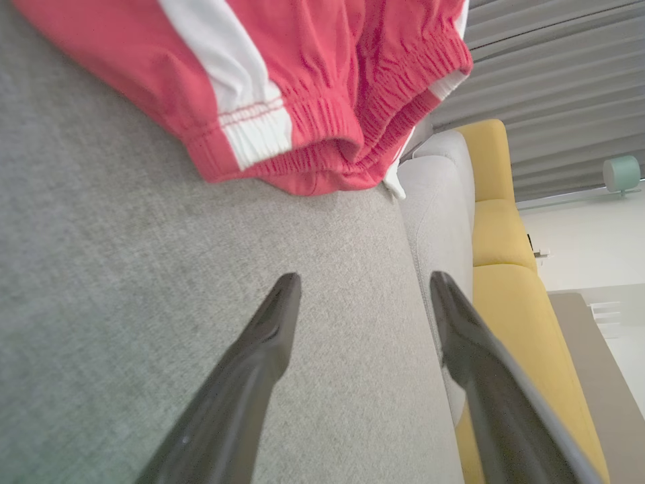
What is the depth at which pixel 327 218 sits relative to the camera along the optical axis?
0.694ft

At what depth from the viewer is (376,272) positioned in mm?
268

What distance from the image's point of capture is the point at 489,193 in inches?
101.99

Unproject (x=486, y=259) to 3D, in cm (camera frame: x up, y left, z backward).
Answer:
(-9.4, -88.0, -166.3)

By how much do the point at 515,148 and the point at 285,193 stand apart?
12.178 ft

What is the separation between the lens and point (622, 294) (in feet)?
5.10

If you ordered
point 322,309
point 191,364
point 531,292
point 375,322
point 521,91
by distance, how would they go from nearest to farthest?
point 191,364
point 322,309
point 375,322
point 531,292
point 521,91

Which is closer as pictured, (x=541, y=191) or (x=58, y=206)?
(x=58, y=206)

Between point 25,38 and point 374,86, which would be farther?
point 374,86

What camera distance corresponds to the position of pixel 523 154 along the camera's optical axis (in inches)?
124.33

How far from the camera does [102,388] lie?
0.10 metres

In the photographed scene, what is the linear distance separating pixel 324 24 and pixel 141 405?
13.9 cm

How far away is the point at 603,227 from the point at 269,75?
3.01 meters

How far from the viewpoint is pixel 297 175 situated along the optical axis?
6.76 inches

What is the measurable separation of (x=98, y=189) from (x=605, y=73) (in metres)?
3.95

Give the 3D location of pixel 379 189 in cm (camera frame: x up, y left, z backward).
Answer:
(5.0, -5.5, -31.2)

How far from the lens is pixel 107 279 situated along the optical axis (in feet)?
0.34

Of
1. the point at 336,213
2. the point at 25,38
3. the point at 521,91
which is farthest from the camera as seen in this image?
the point at 521,91

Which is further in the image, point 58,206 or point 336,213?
point 336,213

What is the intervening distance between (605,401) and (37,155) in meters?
1.58

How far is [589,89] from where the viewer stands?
274.3 cm

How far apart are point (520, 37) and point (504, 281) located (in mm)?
2659

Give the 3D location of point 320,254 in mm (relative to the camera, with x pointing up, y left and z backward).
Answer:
(-7, 1, -196)
